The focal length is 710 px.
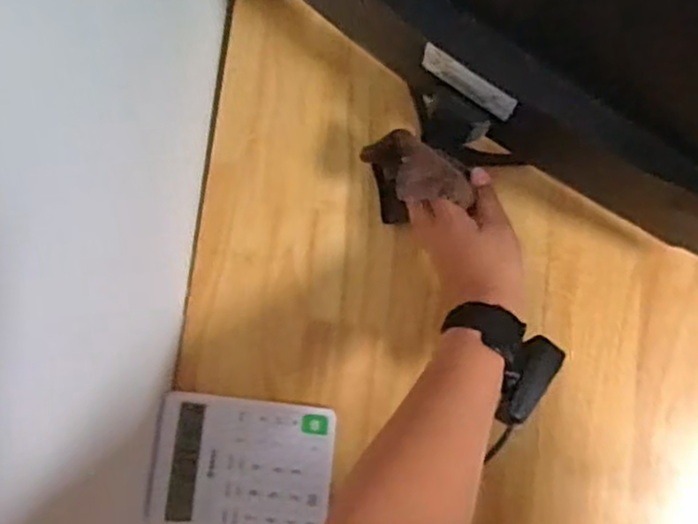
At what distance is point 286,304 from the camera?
0.706 metres

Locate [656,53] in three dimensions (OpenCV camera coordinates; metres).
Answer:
(0.209, -0.142, 0.485)

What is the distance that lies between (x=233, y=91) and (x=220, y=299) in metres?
0.218

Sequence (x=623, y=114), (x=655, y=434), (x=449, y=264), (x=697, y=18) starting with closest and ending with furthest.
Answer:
(x=697, y=18) < (x=623, y=114) < (x=449, y=264) < (x=655, y=434)

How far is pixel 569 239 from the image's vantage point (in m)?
0.700

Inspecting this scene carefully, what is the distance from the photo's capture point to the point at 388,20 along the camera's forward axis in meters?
0.551

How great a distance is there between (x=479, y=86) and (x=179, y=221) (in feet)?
0.992

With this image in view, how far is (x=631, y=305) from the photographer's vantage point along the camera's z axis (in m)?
0.690

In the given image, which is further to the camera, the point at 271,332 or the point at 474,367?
the point at 271,332

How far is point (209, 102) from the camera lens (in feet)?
2.336

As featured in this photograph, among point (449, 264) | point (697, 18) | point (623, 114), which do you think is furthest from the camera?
point (449, 264)

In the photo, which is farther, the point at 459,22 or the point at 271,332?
the point at 271,332

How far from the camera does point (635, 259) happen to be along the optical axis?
0.696 m

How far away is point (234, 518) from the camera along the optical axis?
0.659 meters

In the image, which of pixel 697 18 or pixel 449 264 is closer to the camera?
pixel 697 18

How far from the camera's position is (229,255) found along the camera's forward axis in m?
0.706

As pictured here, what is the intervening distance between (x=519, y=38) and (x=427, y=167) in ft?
0.447

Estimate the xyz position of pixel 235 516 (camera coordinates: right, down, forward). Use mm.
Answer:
(-105, 234, 659)

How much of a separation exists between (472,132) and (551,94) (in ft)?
0.266

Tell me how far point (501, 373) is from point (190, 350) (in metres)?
0.311

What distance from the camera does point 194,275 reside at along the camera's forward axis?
700 mm

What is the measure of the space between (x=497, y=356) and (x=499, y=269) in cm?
7.5

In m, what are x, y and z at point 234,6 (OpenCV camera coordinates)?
(-0.123, -0.273, 0.742)
